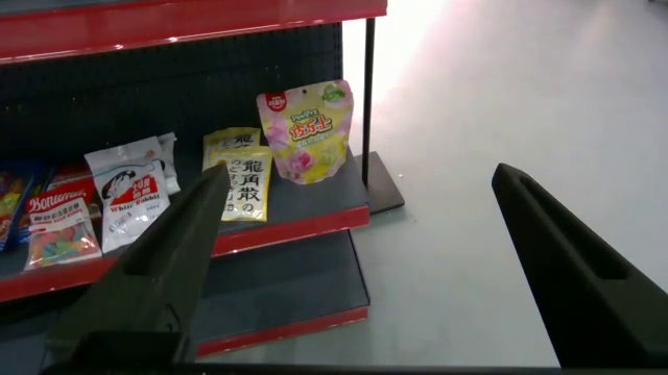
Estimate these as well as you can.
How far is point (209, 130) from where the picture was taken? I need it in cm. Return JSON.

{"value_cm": 82.7}

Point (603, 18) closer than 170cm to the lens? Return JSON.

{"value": false}

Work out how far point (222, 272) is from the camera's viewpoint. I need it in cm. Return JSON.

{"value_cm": 105.0}

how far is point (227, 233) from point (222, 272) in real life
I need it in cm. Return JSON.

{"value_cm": 45.7}

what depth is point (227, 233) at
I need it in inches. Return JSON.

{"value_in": 25.5}

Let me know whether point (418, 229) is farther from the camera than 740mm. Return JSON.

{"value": true}

